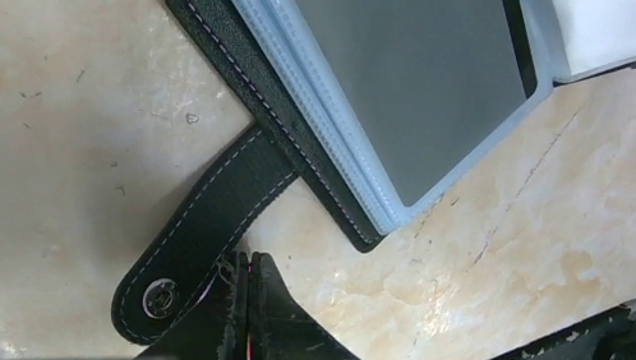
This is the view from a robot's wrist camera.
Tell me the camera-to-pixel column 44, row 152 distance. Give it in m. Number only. 0.11
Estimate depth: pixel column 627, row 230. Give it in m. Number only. 0.28
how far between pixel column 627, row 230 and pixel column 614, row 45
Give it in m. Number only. 0.14
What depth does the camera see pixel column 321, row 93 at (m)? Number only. 0.13
